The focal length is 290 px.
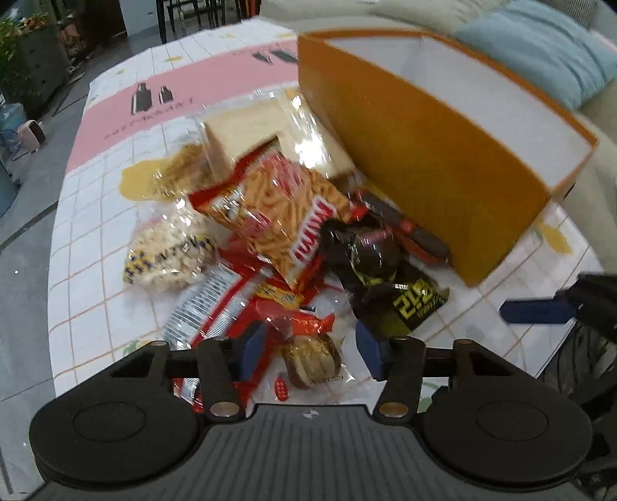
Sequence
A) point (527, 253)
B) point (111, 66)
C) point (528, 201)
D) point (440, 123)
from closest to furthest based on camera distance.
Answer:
point (528, 201), point (440, 123), point (527, 253), point (111, 66)

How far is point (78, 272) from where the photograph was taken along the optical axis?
0.230m

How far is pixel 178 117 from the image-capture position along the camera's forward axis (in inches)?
14.50

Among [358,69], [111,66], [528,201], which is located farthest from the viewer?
[111,66]

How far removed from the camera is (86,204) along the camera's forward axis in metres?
0.285

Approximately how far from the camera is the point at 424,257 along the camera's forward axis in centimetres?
22.1

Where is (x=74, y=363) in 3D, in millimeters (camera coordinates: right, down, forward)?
(-209, 92, 178)

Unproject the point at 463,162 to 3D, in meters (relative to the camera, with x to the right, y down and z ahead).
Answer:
(0.102, -0.065, 0.164)

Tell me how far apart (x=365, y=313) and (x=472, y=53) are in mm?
368

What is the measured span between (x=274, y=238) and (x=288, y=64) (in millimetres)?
411

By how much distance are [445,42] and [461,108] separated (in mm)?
104

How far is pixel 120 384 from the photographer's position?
0.061m

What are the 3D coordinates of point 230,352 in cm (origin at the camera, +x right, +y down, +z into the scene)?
(-2.9, 3.3, 9.9)

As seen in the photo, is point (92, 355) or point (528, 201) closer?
point (528, 201)

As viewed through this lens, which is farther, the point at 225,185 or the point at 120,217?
the point at 120,217

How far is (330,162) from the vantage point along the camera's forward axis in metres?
0.238

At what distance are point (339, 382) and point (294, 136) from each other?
0.203 metres

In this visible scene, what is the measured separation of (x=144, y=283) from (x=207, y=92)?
365mm

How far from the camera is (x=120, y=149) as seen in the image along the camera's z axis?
0.342 meters

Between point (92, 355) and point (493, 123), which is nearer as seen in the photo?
point (92, 355)

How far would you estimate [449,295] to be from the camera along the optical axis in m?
0.203

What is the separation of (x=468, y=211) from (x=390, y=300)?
0.087m

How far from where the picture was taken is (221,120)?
236mm
